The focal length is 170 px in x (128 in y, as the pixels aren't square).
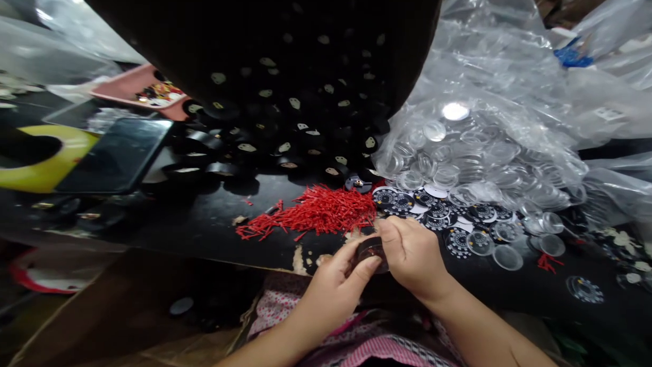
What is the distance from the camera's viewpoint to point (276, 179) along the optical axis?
338 mm

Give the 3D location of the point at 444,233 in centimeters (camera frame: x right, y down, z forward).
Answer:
(19.6, 11.3, 24.9)

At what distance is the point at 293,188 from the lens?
1.074 ft

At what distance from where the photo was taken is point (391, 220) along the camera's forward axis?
18.0 cm

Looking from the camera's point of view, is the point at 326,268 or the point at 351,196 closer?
the point at 326,268

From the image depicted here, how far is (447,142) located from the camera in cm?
27.6

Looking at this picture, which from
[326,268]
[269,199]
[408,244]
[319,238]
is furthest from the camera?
[269,199]

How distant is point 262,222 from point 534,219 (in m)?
0.487

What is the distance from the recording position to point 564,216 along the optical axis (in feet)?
0.804

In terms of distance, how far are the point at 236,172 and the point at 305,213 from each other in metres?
0.156

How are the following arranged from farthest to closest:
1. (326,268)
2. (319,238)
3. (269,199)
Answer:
(269,199) → (319,238) → (326,268)

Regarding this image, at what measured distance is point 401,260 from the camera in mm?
157

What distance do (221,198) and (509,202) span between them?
0.505 metres

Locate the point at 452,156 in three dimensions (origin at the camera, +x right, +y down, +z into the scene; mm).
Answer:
(240, -70, 285)

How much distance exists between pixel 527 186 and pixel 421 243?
1.005ft

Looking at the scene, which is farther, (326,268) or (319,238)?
(319,238)

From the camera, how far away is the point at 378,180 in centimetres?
30.4

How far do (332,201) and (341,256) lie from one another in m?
0.111

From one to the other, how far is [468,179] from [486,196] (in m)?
0.053

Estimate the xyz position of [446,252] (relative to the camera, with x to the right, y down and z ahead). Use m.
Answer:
(0.190, 0.149, 0.238)

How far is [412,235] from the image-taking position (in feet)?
0.532

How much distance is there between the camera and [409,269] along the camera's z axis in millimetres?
152
